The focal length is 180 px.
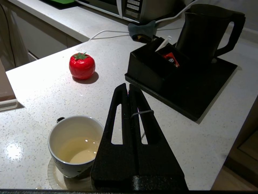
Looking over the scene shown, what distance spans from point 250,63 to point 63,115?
2.299ft

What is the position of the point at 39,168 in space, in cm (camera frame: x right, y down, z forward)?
(-17.0, 13.6, 31.2)

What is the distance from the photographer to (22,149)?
33.2 centimetres

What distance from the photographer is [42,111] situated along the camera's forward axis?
1.339 ft

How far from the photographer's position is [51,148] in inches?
9.78

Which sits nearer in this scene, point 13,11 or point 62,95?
point 62,95

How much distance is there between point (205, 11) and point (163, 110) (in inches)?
11.99

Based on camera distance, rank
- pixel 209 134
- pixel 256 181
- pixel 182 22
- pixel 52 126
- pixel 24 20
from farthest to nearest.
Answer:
pixel 256 181, pixel 24 20, pixel 182 22, pixel 209 134, pixel 52 126

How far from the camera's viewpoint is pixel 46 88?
46.8 cm

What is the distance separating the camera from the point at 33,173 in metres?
0.30

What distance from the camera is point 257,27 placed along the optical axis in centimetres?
87.5

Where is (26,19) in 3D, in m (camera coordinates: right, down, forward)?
(-0.650, -0.494, 1.057)

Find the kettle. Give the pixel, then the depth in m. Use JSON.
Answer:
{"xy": [205, 30], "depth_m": 0.521}

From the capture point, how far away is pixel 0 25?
135.7cm

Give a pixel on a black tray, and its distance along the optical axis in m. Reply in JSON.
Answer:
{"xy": [192, 94], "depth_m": 0.514}

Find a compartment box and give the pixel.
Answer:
(152, 64)

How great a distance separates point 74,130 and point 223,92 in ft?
1.52

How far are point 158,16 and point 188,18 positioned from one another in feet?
1.29

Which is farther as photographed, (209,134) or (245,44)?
(245,44)

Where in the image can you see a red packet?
(171,58)

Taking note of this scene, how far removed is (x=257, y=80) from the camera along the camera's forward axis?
624 millimetres
